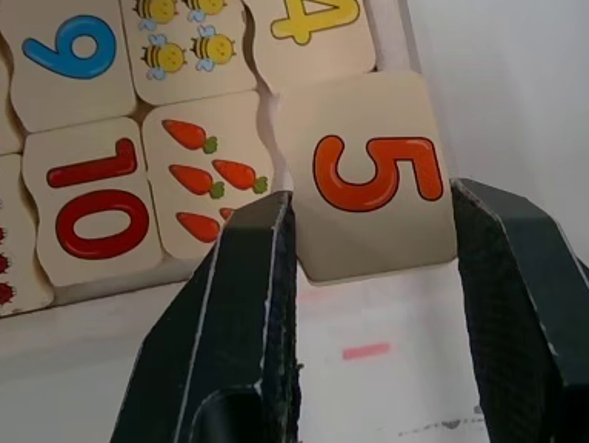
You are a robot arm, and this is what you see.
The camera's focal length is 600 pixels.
As far as I can tell, pixel x=148, y=202 is 13.9cm from the camera.
The range from the camera to the carrot tile seen at x=208, y=177 is 13.9cm.
Along the camera's viewing axis, pixel x=2, y=339 is 14.6cm out.
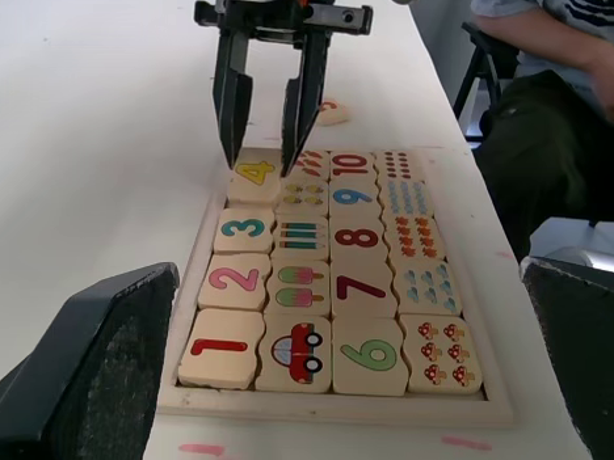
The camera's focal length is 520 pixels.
As far as I can tell, pixel x=375, y=456 is 17.4cm from the camera.
The range from the camera to the seated person seen at x=592, y=55 is 83.6cm.
Along the camera's viewing axis, pixel x=348, y=260 is 24.6cm out.
